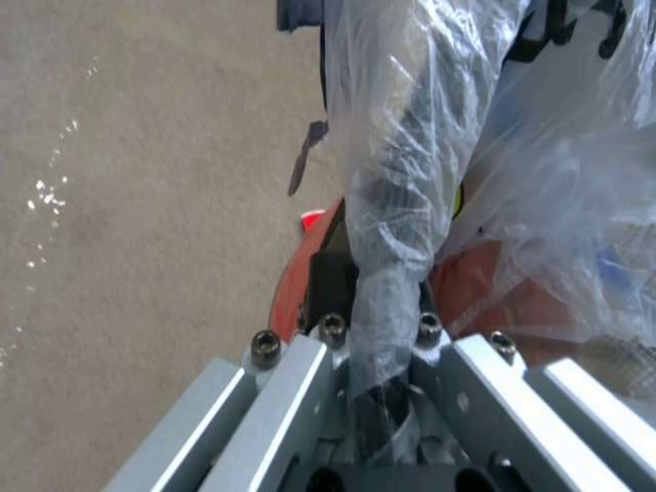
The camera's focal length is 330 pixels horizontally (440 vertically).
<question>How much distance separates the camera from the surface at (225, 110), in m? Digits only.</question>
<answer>0.641</answer>
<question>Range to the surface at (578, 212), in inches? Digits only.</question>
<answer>7.1</answer>
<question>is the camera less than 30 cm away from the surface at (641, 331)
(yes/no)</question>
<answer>yes</answer>
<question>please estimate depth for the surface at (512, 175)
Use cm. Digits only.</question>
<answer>17.6</answer>
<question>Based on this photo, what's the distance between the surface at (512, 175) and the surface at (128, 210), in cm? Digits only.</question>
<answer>50.9</answer>
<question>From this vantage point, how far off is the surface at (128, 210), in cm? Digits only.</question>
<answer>49.5</answer>
